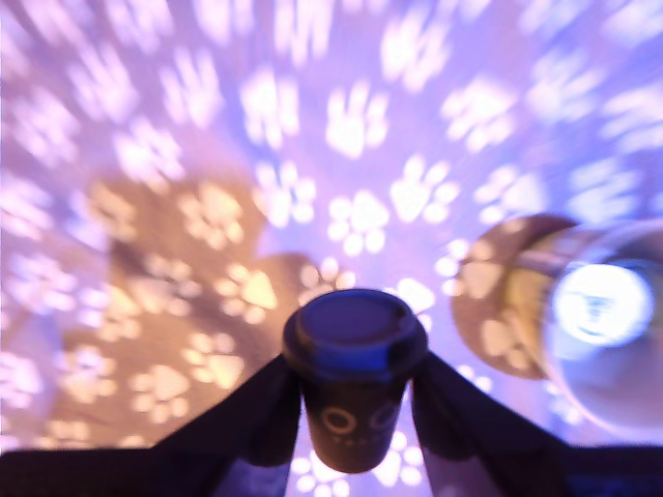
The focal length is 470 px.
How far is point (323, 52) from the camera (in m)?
0.237
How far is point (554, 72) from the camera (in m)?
0.230
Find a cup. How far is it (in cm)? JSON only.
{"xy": [355, 344], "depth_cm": 9.9}
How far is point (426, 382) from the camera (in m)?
0.103
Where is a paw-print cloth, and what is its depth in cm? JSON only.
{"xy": [220, 163], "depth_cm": 24.8}
